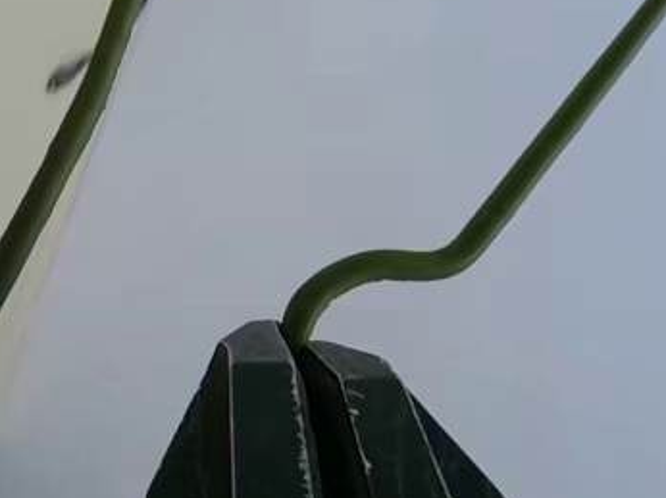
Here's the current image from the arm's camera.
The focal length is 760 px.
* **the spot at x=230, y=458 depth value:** 0.06 m
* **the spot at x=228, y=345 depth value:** 0.08 m
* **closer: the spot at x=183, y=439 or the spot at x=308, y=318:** the spot at x=183, y=439
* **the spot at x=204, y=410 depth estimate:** 0.07 m
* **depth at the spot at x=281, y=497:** 0.06 m
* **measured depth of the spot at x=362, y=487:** 0.06 m
